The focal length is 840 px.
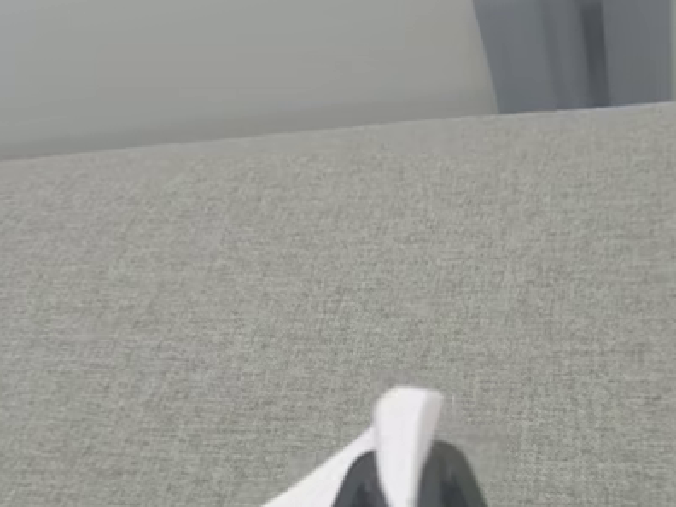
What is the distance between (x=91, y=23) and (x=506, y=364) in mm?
489

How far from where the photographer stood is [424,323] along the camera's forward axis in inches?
8.68

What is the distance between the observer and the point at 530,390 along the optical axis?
19.6 cm

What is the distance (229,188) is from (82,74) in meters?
0.40

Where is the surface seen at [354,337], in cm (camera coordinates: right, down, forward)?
(0.4, 2.3, 22.5)

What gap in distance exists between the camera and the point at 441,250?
238 millimetres

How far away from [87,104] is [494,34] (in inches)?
12.48

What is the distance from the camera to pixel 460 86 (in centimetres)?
58.1

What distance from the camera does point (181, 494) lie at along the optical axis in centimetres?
20.7

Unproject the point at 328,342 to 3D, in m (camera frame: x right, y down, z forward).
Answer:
(-0.003, 0.024, 0.227)

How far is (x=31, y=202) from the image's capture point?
327mm

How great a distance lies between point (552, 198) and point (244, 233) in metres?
0.10

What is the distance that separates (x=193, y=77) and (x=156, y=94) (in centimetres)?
3.7

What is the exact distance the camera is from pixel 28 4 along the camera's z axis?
0.61 meters

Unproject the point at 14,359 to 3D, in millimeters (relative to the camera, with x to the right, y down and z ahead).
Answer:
(-100, 33, 264)

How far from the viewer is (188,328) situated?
24.8 centimetres

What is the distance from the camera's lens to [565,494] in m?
0.17
